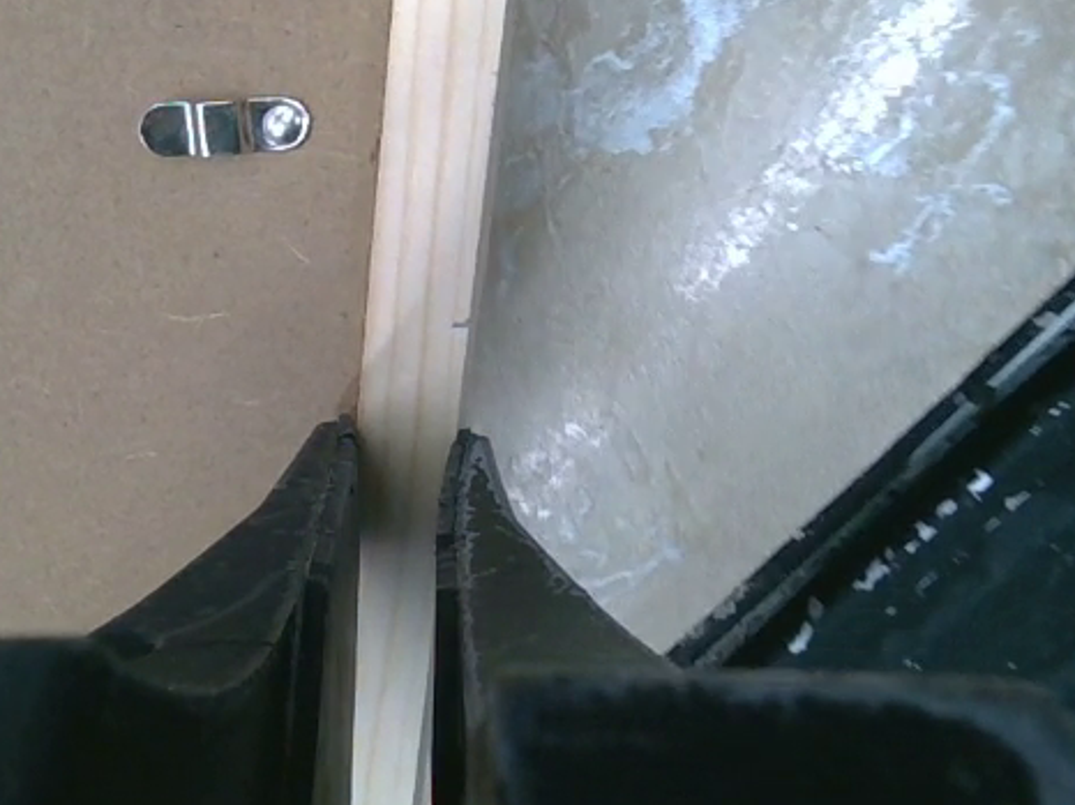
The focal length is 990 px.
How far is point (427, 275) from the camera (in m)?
0.143
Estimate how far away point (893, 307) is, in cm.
17.6
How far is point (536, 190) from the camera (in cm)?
17.3
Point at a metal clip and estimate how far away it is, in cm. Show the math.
Location: (190, 130)
Edges: (141, 131), (309, 123)
Size in the image = √((309 − 141)² + (131 − 123)²) = 168 px
Real size ≈ 2.7 cm
Depth = focal length × real size / size in the image = 990 × 2.7 / 168 = 15.9 cm
